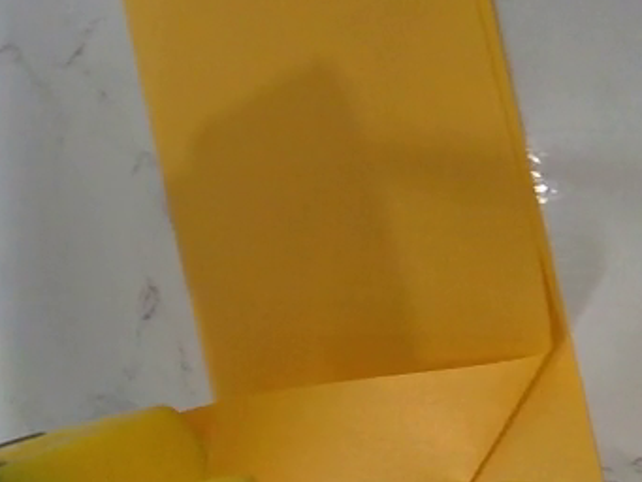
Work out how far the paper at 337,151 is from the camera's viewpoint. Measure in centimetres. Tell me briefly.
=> The depth of the paper at 337,151 is 14.3 cm.
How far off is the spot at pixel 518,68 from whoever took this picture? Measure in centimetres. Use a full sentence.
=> The spot at pixel 518,68 appears at a camera distance of 11.2 cm.
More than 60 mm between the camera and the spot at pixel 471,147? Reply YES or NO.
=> YES
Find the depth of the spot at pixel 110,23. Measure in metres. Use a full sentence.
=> From where the picture was taken, the spot at pixel 110,23 is about 0.194 m away.
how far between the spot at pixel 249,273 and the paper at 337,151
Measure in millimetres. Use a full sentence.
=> A straight line from the spot at pixel 249,273 to the paper at 337,151 would be 41 mm long.
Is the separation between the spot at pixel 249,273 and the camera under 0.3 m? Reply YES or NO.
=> YES
